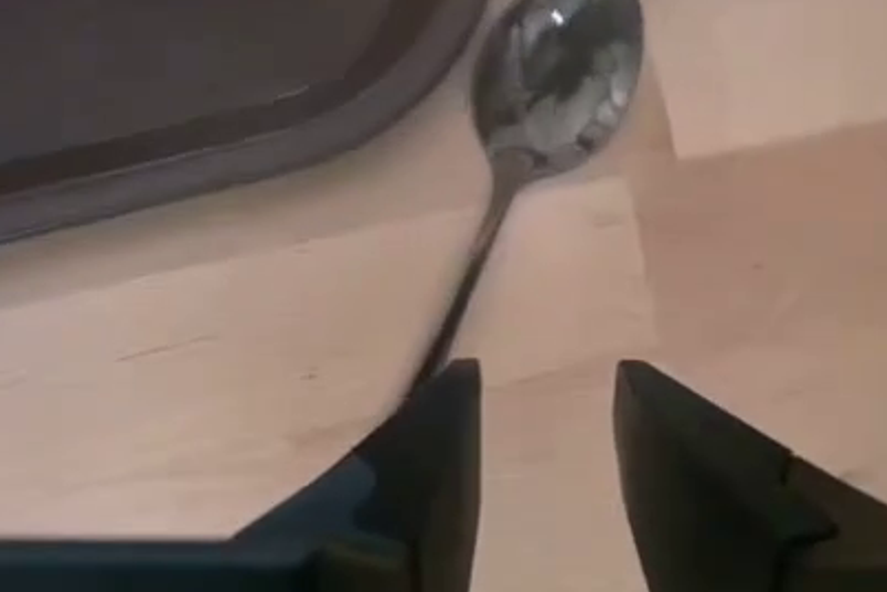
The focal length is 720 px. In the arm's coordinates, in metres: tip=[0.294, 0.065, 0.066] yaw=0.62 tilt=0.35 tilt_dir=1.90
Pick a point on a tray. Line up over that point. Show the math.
Tray: at (113, 69)
Spot straight below the gripper: (495, 328)
Offset right in the picture ≈ -0.095 m
Offset up in the picture ≈ 0.065 m
Picture right, in the arm's axes = (cos(yaw), sin(yaw)) = (cos(0.62), sin(0.62)) = (0.814, 0.581)
Picture up, in the arm's axes = (-sin(yaw), cos(yaw)) = (-0.581, 0.814)
Move = offset right · picture right + offset up · picture up = -0.095 · (0.814, 0.581) + 0.065 · (-0.581, 0.814) = (-0.115, -0.002) m
Target = tip + move = (0.294, 0.065) + (-0.115, -0.002) = (0.179, 0.063) m
Distance to move = √((-0.115)² + (-0.002)²) = 0.115 m
Lined up already (within 0.02 m)? 0.115 ≥ 0.02, so no
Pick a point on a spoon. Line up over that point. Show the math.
Spoon: at (557, 54)
Spot straight below the gripper: (495, 328)
Offset right in the picture ≈ 0.014 m
Offset up in the picture ≈ 0.070 m
Picture right, in the arm's axes = (cos(yaw), sin(yaw)) = (cos(0.62), sin(0.62)) = (0.814, 0.581)
Picture up, in the arm's axes = (-sin(yaw), cos(yaw)) = (-0.581, 0.814)
Move = offset right · picture right + offset up · picture up = 0.014 · (0.814, 0.581) + 0.070 · (-0.581, 0.814) = (-0.029, 0.065) m
Target = tip + move = (0.294, 0.065) + (-0.029, 0.065) = (0.265, 0.130) m
Distance to move = √((-0.029)² + 0.065²) = 0.071 m
Lined up already (within 0.02 m)? 0.071 ≥ 0.02, so no
